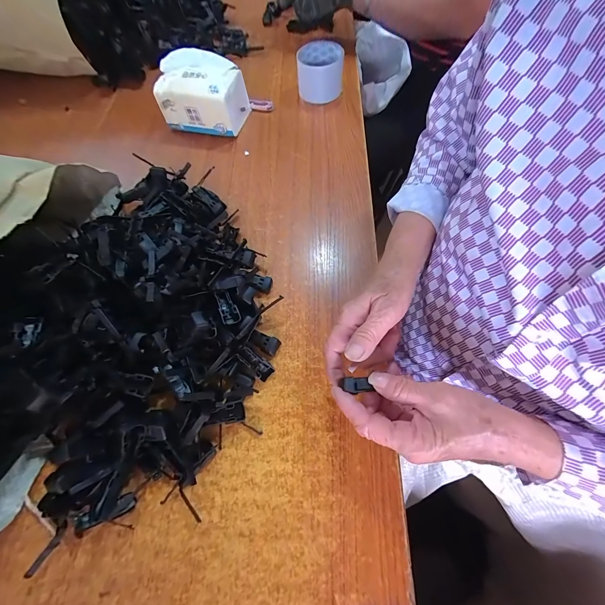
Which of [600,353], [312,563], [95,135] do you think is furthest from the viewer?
[95,135]

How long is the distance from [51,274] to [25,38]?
0.562m

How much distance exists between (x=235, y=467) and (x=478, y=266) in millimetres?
307

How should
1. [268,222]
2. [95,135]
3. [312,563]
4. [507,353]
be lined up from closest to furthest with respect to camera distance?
1. [507,353]
2. [312,563]
3. [268,222]
4. [95,135]

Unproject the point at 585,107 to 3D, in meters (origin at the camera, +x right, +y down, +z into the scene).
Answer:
(0.165, -0.114, 0.162)

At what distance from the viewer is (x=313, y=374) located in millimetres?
327

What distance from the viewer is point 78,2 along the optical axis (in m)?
0.498

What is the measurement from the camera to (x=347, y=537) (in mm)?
261

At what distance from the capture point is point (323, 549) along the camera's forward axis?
258 millimetres

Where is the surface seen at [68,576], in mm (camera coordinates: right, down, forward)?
(-217, 253, 256)

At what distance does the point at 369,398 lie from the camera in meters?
0.263

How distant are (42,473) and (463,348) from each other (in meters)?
0.459

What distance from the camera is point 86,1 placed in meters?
0.496

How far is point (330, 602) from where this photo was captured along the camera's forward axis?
0.242m

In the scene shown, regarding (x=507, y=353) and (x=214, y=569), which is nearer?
(x=507, y=353)

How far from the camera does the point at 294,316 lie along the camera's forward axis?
0.358m

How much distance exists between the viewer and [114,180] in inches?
17.06

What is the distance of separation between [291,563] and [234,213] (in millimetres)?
423

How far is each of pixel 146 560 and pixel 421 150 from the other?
528 mm

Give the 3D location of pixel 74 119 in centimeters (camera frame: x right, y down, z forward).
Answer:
(-45.3, -36.4, 55.1)

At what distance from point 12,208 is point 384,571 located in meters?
0.519

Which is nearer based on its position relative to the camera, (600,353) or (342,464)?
(600,353)

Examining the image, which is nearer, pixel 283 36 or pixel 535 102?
pixel 535 102
